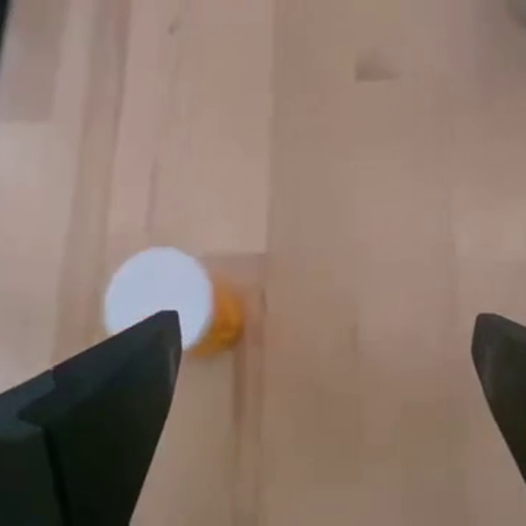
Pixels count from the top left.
Left/right offset of the white cap at 161,282 with respect to the end effector? 2.2 in to the left.
Along the gripper's pointing direction, how far is the fingertip plane from the white cap at 161,282? 2.8 in in the pointing direction.
